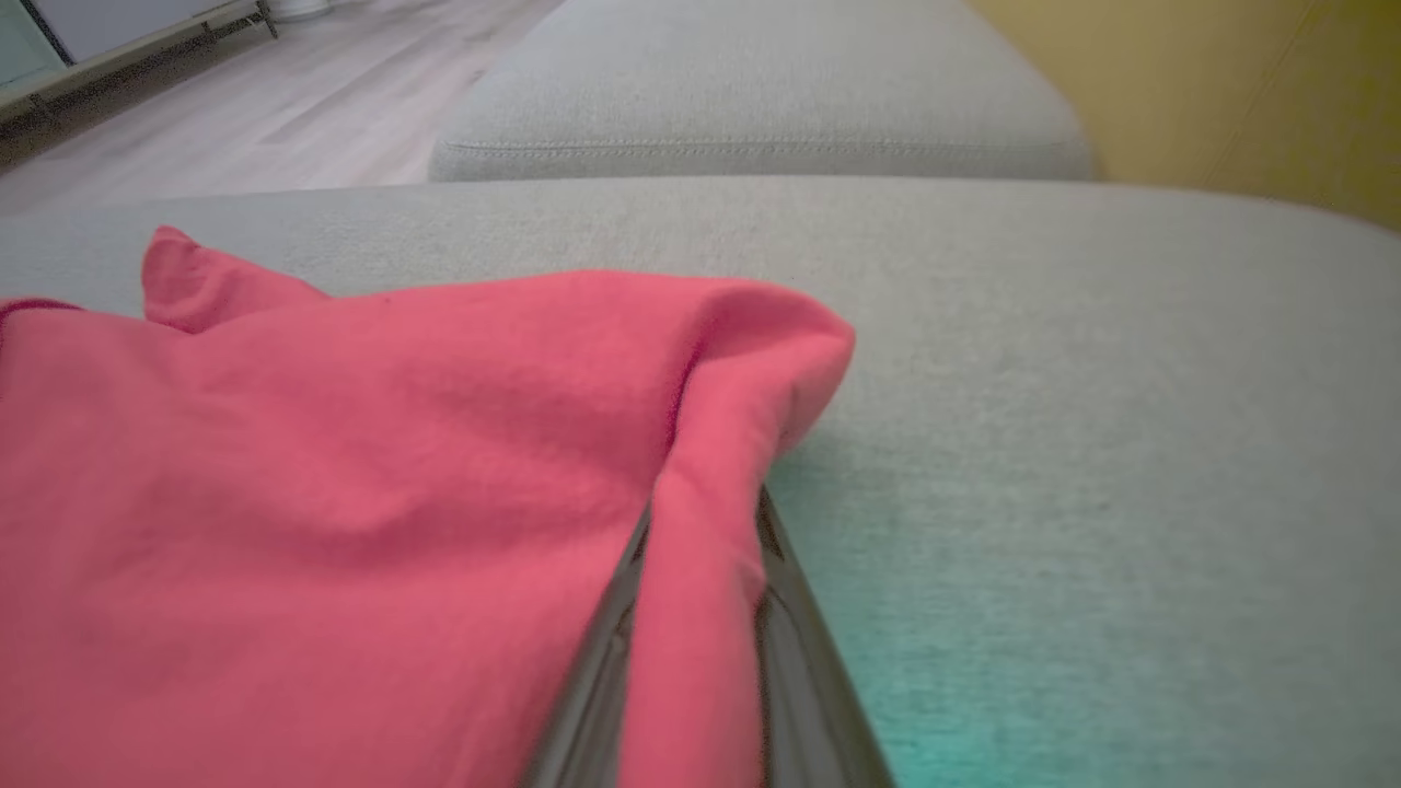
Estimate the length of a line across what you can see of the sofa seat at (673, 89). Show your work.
Real span ≈ 49.5 cm
Opposite edges: (469, 90), (1053, 89)
Span in the image = √((1053 - 469)² + (90 - 89)²) = 584 px
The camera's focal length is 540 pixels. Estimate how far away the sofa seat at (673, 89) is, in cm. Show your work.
Depth = focal length × real span / span in the image = 540 × 49.5 / 584 = 45.8 cm
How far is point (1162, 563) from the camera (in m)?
0.120
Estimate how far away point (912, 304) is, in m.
0.185
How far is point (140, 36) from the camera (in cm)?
162.2
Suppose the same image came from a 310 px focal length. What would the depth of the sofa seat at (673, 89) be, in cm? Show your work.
Depth = focal length × real span / span in the image = 310 × 49.5 / 584 = 26.3 cm
